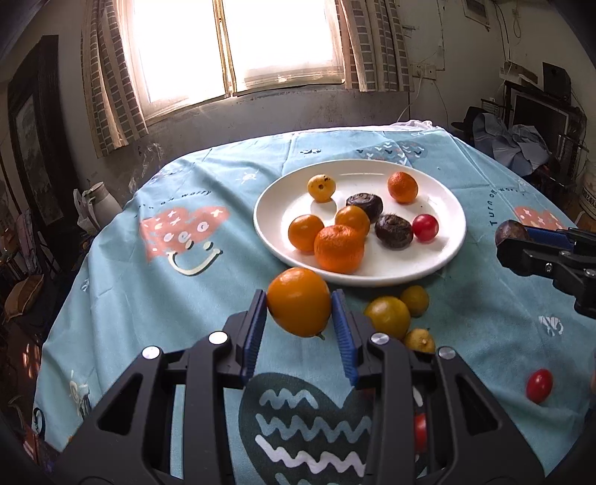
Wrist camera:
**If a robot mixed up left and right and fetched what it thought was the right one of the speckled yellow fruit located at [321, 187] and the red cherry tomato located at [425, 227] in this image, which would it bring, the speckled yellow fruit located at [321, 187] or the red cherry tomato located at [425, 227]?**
The speckled yellow fruit.

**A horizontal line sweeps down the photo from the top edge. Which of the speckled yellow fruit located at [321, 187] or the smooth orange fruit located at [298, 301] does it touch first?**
The speckled yellow fruit.

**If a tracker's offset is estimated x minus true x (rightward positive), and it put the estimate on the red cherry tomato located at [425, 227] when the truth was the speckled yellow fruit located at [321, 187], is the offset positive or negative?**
Positive.

